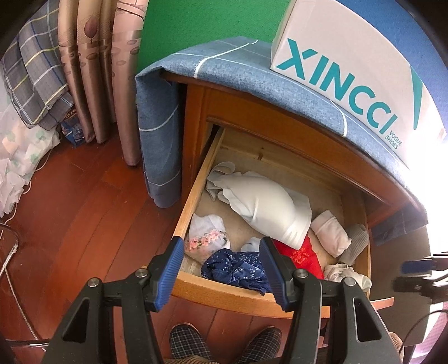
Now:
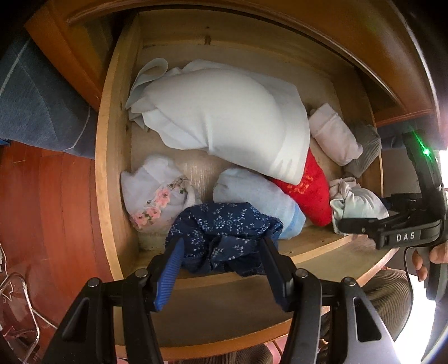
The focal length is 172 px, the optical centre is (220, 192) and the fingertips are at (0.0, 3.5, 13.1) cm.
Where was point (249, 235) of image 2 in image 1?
[259, 266]
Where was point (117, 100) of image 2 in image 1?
[206, 174]
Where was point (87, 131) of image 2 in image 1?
[172, 182]
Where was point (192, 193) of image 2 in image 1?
[229, 243]
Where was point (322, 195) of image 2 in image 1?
[315, 267]
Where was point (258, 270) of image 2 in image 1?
[261, 289]
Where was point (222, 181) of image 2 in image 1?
[249, 241]
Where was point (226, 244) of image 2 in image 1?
[244, 266]
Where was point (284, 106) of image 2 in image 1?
[298, 206]
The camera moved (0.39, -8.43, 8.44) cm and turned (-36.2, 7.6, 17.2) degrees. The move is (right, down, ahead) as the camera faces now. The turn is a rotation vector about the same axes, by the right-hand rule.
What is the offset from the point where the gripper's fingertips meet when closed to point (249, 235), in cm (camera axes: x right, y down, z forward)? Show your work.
Same point in image 1: (259, 266)
Lens distortion: too large to triangulate
Depth by eye ≈ 12.9 cm
Right of the camera = (x - centre x) * depth / focal length = (249 - 220) * 12.9 / 172 = 2.2 cm
Down from the camera = (y - centre y) * depth / focal length = (235 - 192) * 12.9 / 172 = 3.2 cm
Offset = (right, down, depth) - fingertips = (2.2, 3.2, 12.9) - (0.0, 3.5, 13.1) = (2.2, -0.3, -0.2) cm
Would closing now pinch that exact spot? maybe
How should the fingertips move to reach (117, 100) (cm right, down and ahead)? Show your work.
Same point in image 1: (206, 174)
Lens distortion: too large to triangulate
Depth by eye ≈ 11.1 cm
Right of the camera ≈ -8.7 cm
Down from the camera ≈ -7.8 cm
Offset = (right, down, depth) - fingertips = (-8.7, -7.8, 11.1) - (0.0, 3.5, 13.1) = (-8.7, -11.3, -2.0) cm
Would closing now pinch that exact spot? no
